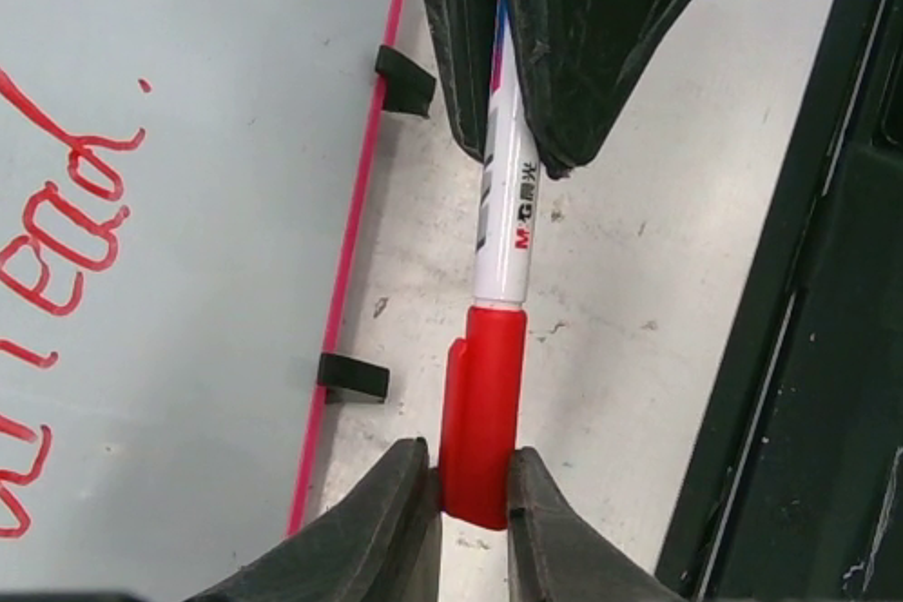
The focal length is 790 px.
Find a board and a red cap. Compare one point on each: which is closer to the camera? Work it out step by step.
Board: pixel (55, 120), depth ≈ 23.5 cm
Red cap: pixel (481, 401), depth ≈ 13.5 cm
Depths: 13.5 < 23.5
Closer: red cap
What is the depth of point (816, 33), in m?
0.419
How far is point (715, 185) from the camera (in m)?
0.390
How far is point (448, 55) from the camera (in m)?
0.134
